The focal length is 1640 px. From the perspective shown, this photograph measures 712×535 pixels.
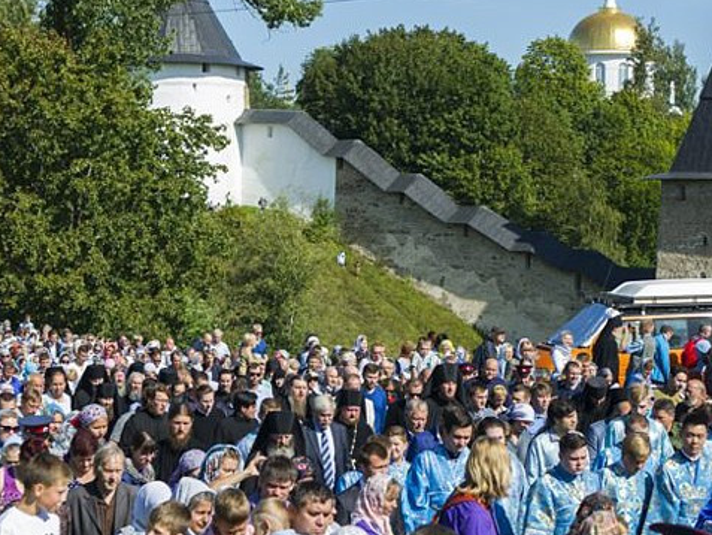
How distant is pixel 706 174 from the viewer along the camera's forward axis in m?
50.3

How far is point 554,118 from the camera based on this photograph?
73.6m

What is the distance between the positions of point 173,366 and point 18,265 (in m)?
19.3

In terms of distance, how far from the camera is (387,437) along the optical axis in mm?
10515

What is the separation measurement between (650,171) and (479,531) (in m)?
73.2

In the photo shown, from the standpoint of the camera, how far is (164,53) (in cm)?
4378

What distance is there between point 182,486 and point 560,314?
44.8 meters

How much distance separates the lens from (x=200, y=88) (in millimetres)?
58200

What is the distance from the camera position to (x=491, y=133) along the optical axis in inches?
2614

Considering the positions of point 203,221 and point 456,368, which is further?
point 203,221

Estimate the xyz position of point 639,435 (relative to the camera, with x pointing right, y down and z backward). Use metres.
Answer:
(1.67, 0.99, -9.76)

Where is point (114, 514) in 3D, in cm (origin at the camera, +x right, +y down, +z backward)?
(-132, 135, -893)

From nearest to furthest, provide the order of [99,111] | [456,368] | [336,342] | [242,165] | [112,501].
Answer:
1. [112,501]
2. [456,368]
3. [99,111]
4. [336,342]
5. [242,165]

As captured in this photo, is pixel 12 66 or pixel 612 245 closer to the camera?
pixel 12 66

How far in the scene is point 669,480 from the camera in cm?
1010

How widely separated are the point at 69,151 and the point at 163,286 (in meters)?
3.80

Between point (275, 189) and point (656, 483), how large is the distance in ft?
158

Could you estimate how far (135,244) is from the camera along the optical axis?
3731 cm

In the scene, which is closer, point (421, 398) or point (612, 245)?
point (421, 398)

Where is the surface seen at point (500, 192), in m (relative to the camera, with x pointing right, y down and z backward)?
(5.79, -3.02, -66.18)

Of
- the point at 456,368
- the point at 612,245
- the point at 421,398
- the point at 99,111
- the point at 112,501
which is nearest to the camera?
the point at 112,501

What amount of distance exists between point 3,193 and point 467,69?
32910mm

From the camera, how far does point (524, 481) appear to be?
33.0 feet
